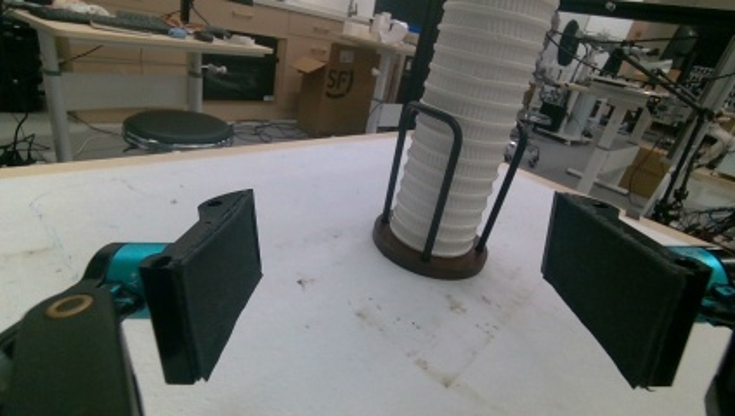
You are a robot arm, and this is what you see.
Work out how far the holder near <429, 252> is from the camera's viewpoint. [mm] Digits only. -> 303
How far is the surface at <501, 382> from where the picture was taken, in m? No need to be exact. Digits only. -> 0.22
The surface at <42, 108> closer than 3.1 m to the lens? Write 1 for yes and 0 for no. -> 1
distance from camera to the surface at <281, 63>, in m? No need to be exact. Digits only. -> 2.73
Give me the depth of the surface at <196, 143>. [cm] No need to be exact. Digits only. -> 110
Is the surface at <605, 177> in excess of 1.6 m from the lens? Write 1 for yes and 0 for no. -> 1
